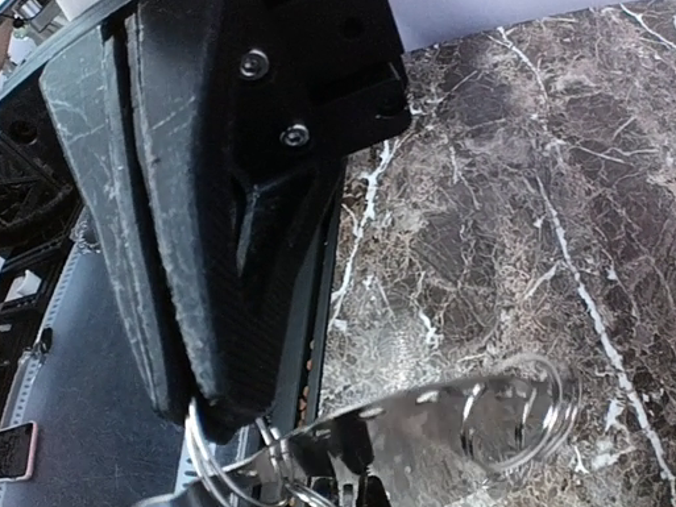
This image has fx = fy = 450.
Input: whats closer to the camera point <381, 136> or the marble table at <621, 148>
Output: point <381, 136>
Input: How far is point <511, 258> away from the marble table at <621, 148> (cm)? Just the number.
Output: 14.3
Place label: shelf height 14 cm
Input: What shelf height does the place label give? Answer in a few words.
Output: 14 cm
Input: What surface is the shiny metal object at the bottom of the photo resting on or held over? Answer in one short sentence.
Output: The shiny metal object is over the brown marble-patterned surface.
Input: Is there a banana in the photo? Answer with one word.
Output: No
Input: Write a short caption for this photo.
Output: Black gripper holding metal rings
